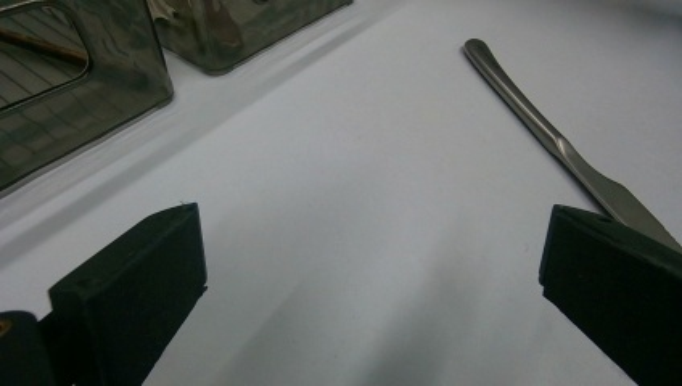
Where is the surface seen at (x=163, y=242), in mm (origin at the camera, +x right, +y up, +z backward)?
(-34, -9, -66)

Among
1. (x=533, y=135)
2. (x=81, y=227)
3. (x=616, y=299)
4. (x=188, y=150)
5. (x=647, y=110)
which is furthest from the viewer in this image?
(x=647, y=110)

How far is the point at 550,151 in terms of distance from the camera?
0.19 meters

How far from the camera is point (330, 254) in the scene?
0.14 meters

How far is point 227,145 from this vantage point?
171 millimetres

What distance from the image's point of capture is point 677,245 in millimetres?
152

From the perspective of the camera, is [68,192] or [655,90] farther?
[655,90]

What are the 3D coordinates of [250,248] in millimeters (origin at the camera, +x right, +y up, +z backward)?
(-36, -22, -138)

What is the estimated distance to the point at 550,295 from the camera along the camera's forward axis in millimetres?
84

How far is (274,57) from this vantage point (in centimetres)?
22.1

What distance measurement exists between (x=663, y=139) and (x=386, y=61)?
171mm

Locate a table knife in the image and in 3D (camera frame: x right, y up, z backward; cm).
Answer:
(563, 148), at (11.7, 2.3, -18.2)

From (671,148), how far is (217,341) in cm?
25.7

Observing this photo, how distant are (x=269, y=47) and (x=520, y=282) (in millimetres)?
197

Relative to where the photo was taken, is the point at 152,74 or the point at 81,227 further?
the point at 152,74

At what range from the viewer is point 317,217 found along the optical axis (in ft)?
0.49

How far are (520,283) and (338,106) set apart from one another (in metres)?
0.13

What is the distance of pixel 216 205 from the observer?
5.88 inches
